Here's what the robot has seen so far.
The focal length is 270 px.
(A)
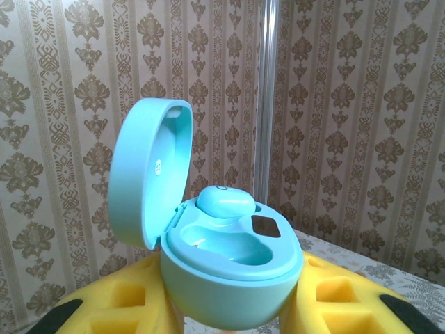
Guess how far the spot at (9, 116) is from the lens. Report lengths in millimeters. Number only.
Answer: 456
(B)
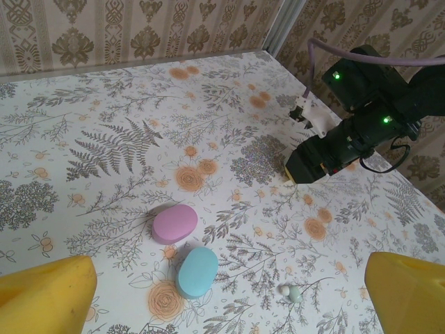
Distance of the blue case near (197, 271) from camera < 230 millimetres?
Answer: Nope.
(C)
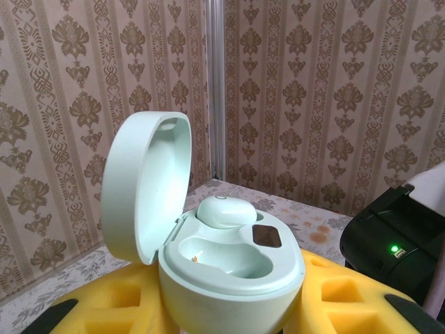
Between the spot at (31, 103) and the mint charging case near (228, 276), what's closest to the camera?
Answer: mint charging case near (228, 276)
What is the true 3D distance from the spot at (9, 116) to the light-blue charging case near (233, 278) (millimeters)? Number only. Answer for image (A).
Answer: 552
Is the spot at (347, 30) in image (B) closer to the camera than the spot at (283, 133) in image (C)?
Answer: Yep.
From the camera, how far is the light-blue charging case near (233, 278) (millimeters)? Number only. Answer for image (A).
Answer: 58
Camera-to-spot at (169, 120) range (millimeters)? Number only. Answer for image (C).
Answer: 78
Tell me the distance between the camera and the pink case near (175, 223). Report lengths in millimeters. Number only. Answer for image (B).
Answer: 336
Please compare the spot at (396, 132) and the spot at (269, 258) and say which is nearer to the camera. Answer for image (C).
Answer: spot at (269, 258)
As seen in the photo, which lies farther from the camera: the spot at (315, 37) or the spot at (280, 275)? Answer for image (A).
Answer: spot at (315, 37)
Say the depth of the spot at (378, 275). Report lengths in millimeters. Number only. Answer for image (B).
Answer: 84
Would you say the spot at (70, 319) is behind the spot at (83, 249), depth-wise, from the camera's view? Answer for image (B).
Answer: Nope.
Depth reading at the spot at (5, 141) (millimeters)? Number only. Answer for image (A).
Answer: 457
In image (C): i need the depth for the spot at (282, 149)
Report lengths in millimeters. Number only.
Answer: 823
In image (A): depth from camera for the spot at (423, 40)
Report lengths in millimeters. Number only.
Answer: 624
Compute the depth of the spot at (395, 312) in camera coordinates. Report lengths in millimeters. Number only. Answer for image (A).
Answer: 53
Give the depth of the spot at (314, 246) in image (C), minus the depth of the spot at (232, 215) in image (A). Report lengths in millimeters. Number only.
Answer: 505
